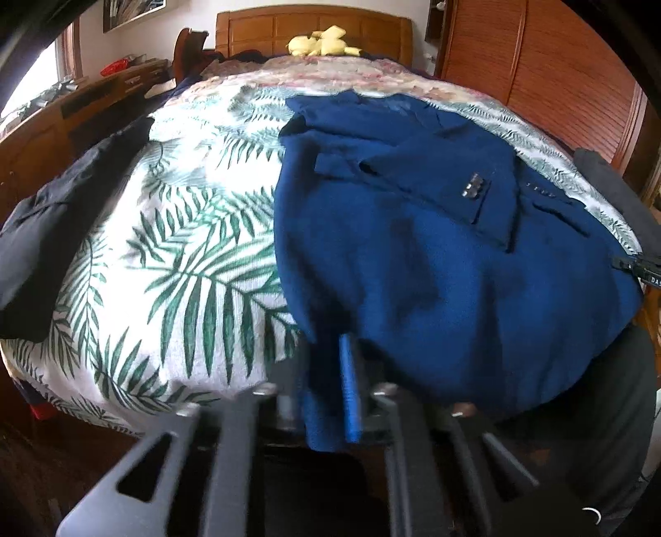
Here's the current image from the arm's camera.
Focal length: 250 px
Input: I want to know how far the surface at (x=307, y=171) is from the camera. (Unit: cm)
Output: approximately 17.1 cm
Input: What distance is the surface at (x=233, y=153) from the camera at? (Unit: cm)
Output: approximately 23.6 cm
Input: Which sits further from the lens, the surface at (x=431, y=243) or the surface at (x=309, y=128)?
Output: the surface at (x=309, y=128)
Input: Is it the case that the surface at (x=174, y=320) is closer to the camera than the surface at (x=221, y=459)? Reply YES or NO.
Output: NO
Input: I want to know how far the surface at (x=168, y=378) is from the camera. (Unit: cm)
Output: approximately 9.8 cm
Input: Find the distance between the surface at (x=309, y=128) and the surface at (x=168, y=378). (Unit: cm)
Output: approximately 31.7 cm
Input: How long would a straight line from the surface at (x=233, y=153) to the surface at (x=221, y=459) be? (Unit: cm)
Output: approximately 27.0 cm
